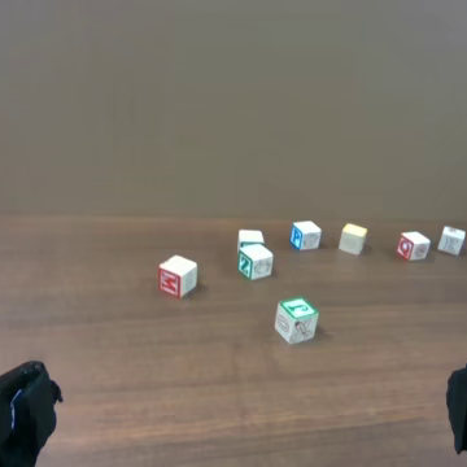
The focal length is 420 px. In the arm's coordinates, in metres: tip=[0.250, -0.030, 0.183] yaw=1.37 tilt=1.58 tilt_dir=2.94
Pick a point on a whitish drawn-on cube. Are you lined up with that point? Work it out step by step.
Whitish drawn-on cube: pixel (297, 313)
Spot straight below the gripper: below the image
Error right in the image ≈ 0.057 m
Error up in the image ≈ 0.257 m
Image right, in the arm's axes = (cos(yaw), sin(yaw)) = (cos(1.37), sin(1.37)) = (0.199, 0.980)
Image up, in the arm's axes = (-sin(yaw), cos(yaw)) = (-0.980, 0.199)
Move = error right * image right + error up * image up = 0.057 * (0.199, 0.980) + 0.257 * (-0.980, 0.199) = (-0.241, 0.107) m
New position = tip + move = (0.250, -0.030) + (-0.241, 0.107) = (0.009, 0.077) m
Length of the move = sqrt((-0.241)^2 + 0.107^2) = 0.264 m
Lined up (within 0.02 m)? 0.264 >= 0.02, so no
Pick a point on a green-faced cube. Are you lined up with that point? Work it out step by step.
Green-faced cube: pixel (253, 254)
Spot straight below the gripper: below the image
Error right in the image ≈ 0.013 m
Error up in the image ≈ 0.363 m
Image right, in the arm's axes = (cos(yaw), sin(yaw)) = (cos(1.37), sin(1.37)) = (0.199, 0.980)
Image up, in the arm's axes = (-sin(yaw), cos(yaw)) = (-0.980, 0.199)
Move = error right * image right + error up * image up = 0.013 * (0.199, 0.980) + 0.363 * (-0.980, 0.199) = (-0.353, 0.085) m
New position = tip + move = (0.250, -0.030) + (-0.353, 0.085) = (-0.103, 0.055) m
Length of the move = sqrt((-0.353)^2 + 0.085^2) = 0.363 m
Lined up (within 0.02 m)? 0.363 >= 0.02, so no
